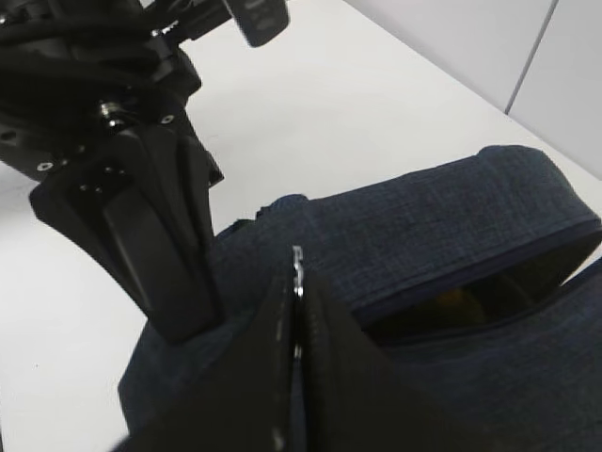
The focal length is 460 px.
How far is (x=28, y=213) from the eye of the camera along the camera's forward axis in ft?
1.538

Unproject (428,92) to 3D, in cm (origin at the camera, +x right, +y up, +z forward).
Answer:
(16.8, 15.6, 62.3)

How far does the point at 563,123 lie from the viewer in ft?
1.681

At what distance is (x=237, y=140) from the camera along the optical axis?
55.2 cm

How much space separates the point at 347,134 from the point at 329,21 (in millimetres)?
304

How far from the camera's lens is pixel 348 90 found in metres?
0.626

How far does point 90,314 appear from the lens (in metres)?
0.390

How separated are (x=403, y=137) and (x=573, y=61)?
187mm

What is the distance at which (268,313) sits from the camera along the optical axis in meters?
0.098

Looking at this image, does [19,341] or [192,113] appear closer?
[19,341]

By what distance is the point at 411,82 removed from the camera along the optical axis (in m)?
0.642

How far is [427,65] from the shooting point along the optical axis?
67.1 cm

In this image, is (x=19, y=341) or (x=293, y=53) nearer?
(x=19, y=341)

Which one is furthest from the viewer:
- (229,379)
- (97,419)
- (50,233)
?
(50,233)

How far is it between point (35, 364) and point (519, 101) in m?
0.560

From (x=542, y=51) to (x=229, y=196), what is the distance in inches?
14.56

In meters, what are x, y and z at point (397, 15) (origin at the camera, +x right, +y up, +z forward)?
(0.139, 0.286, 0.687)

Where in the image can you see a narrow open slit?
[470,306]
